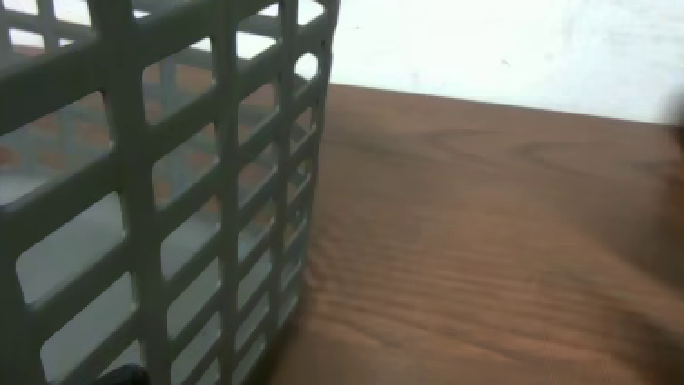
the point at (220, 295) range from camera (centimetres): 20.4
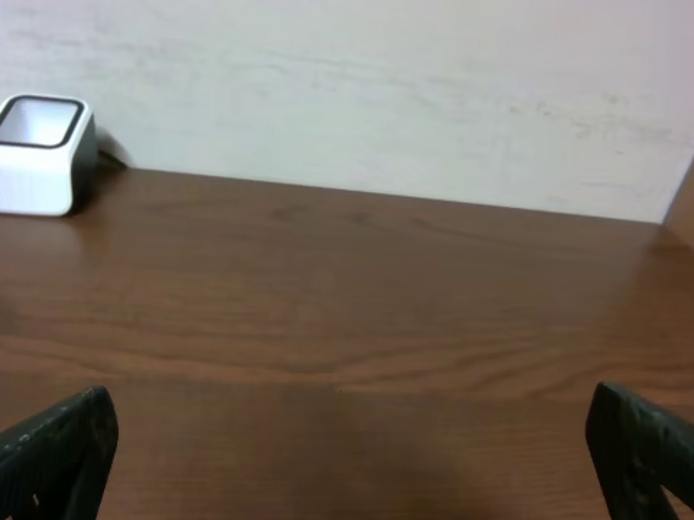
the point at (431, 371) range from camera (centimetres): 35.0
